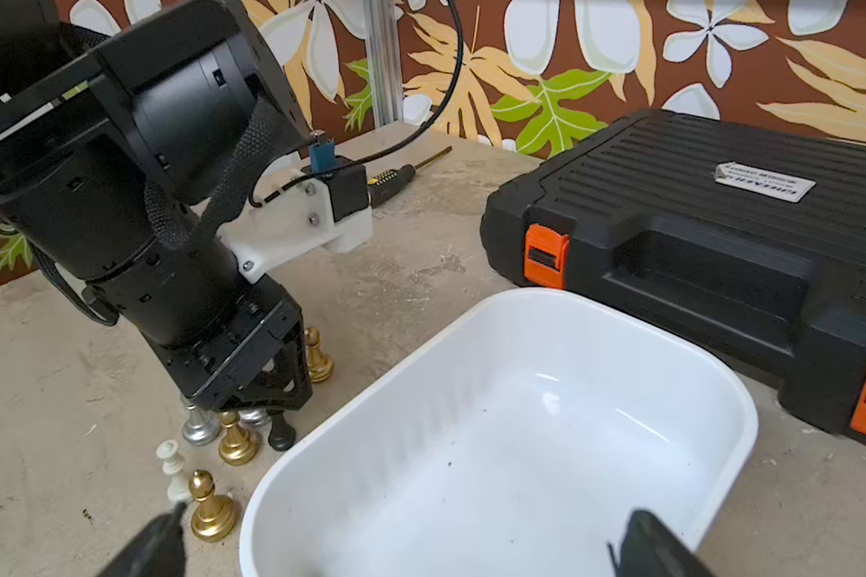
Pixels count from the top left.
The separation between the fingertips and the gold pawn at x=212, y=522 measures 27 cm.
The forward distance from the fingertips along the gripper's axis to the white storage box at x=431, y=525 is 14 cm.
For alignment with the white storage box at x=431, y=525, the direction of travel is right.
